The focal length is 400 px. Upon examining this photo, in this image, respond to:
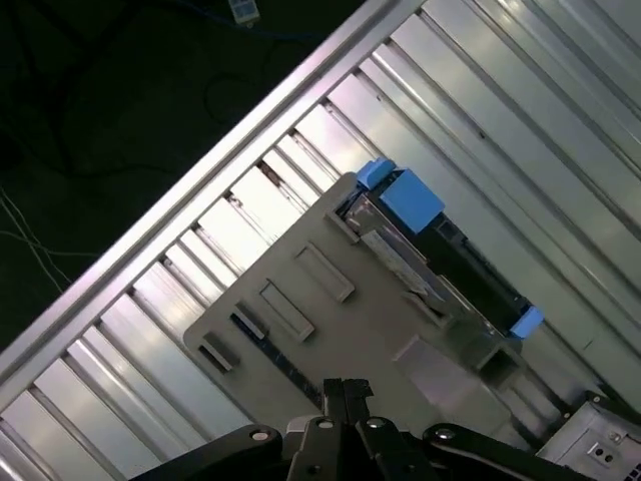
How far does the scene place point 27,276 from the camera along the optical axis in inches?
46.01

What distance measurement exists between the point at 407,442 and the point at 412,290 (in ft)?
0.675

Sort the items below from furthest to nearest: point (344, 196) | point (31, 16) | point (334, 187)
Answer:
point (31, 16), point (334, 187), point (344, 196)

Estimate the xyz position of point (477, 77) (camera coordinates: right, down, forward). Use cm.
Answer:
(14.3, -15.1, 35.6)

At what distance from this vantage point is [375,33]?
0.355 meters

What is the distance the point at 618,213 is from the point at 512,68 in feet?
0.532

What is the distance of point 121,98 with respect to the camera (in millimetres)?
1171

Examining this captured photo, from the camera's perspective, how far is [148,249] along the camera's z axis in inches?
13.68

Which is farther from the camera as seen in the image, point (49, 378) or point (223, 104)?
point (223, 104)

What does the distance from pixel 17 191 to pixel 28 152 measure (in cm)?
12.1

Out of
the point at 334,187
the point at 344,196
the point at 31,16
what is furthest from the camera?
the point at 31,16

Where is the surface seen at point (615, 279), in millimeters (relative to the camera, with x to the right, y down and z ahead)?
(265, 30, 351)

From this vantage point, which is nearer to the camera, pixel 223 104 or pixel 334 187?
pixel 334 187

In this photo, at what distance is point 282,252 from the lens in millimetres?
340

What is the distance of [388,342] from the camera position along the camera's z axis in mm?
339

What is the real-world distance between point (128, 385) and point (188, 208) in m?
0.162

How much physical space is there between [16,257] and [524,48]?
1372mm

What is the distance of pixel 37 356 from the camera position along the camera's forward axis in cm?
34.3

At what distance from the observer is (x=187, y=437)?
34.2 cm

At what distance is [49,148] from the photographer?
1.170m

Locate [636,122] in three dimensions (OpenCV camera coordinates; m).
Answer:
(0.287, -0.110, 0.354)

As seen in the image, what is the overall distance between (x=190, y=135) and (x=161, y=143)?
89mm

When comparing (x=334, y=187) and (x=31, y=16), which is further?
(x=31, y=16)
